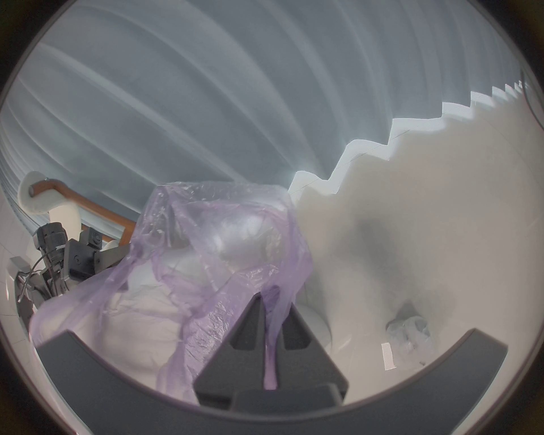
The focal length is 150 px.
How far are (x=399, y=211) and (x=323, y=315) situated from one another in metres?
0.30

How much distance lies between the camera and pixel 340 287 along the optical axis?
0.30 metres

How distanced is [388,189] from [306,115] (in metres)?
0.29

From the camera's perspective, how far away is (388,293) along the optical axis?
0.749 ft

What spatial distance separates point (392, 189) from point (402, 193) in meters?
0.03

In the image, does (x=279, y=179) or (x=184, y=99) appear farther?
(x=279, y=179)

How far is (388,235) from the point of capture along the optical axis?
279mm

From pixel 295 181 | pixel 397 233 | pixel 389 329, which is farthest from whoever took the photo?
pixel 295 181

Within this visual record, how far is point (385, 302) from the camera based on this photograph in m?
0.23

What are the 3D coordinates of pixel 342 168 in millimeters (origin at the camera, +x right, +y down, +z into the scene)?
(236, -163, 448)

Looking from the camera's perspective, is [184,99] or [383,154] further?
[383,154]

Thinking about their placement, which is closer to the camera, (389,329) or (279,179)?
(389,329)

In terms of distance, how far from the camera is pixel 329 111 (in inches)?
13.12

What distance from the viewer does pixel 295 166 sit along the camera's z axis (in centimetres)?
49.0

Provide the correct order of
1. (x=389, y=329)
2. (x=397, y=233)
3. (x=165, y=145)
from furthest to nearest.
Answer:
(x=165, y=145)
(x=397, y=233)
(x=389, y=329)

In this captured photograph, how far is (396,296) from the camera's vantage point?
216 millimetres

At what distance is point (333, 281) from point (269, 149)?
40.6 cm

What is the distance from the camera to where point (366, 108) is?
0.991 feet

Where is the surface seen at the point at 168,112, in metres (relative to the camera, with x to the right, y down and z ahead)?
(-0.257, -0.263, 0.272)

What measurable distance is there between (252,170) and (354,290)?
16.67 inches

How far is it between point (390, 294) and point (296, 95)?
19.09 inches

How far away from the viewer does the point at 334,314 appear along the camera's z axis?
277 mm

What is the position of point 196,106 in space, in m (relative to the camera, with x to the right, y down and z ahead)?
(-0.192, -0.282, 0.295)
